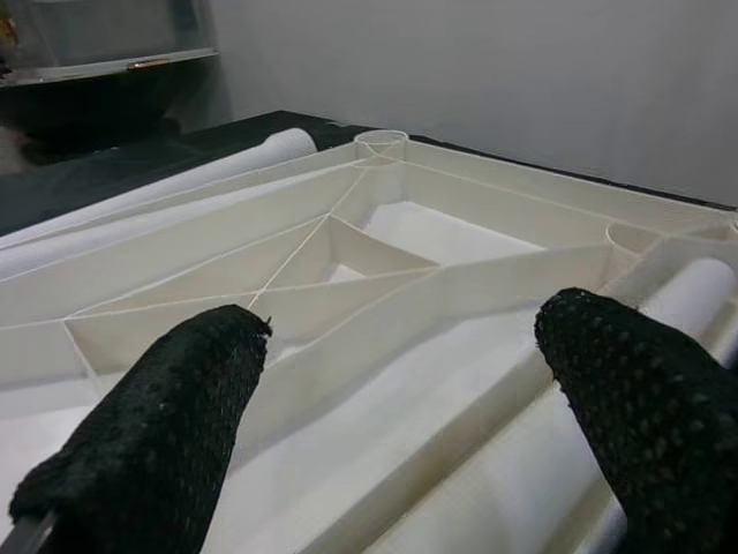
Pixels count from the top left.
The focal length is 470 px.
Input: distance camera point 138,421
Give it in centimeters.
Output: Maybe 6.0 cm.
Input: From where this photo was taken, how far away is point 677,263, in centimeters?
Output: Estimated at 23.1 cm.
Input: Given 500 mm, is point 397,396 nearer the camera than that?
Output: yes
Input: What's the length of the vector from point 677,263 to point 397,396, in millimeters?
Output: Approximately 152 mm.
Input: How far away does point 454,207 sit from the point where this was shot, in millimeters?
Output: Point 454,207 sits about 368 mm away.
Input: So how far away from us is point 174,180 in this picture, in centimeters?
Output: Looks like 34.5 cm.
